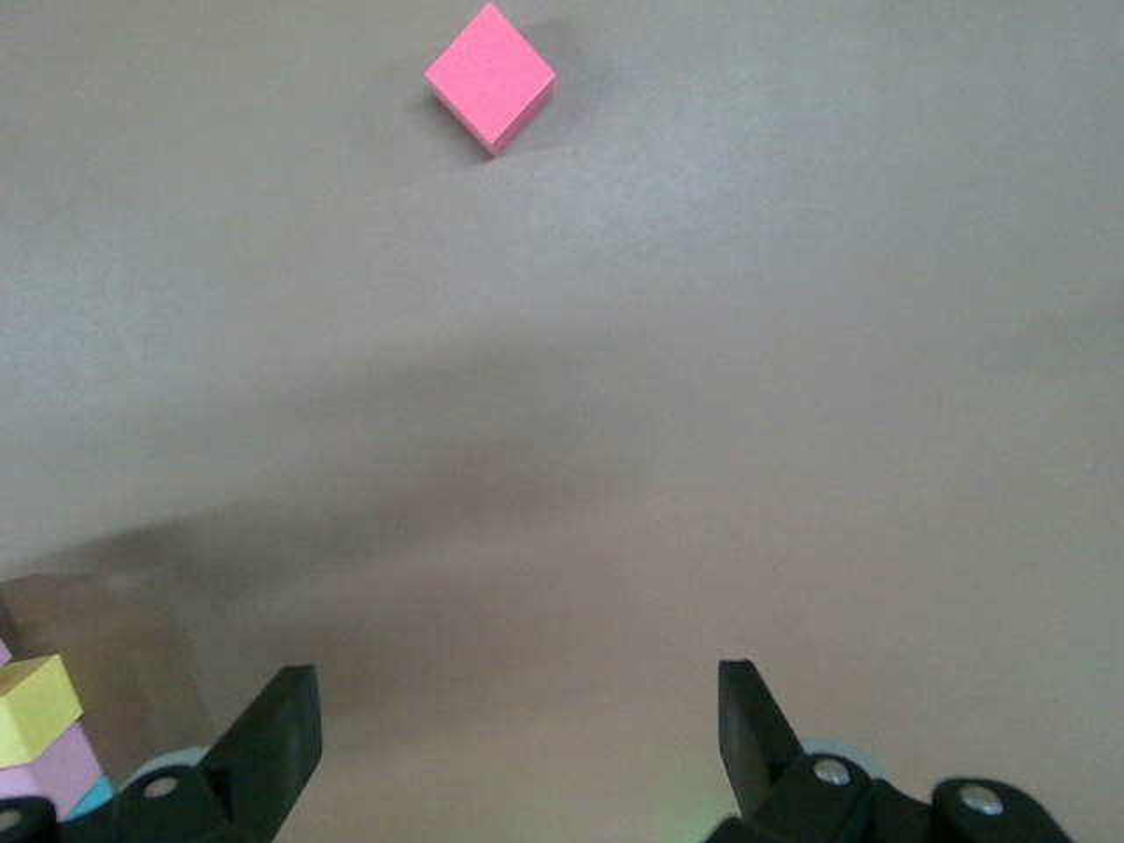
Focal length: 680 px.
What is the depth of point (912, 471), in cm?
55.8
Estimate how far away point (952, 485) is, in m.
0.562
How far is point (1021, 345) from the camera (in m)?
0.534
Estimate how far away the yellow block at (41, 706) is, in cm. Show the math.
Real size ≈ 7.1 cm
Endpoints: (41, 659), (41, 752)
Size in pixels = 752 − 659 = 93 px
Distance from the camera = focal length × real size ÷ size in pixels = 680 × 7.1 ÷ 93 = 51.9 cm
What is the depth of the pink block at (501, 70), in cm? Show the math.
Real size ≈ 6.1 cm
Endpoints: (455, 113), (529, 45)
Size in pixels = √((529 − 455)² + (113 − 45)²) = 100 px
Distance from the camera = focal length × real size ÷ size in pixels = 680 × 6.1 ÷ 100 = 41.5 cm
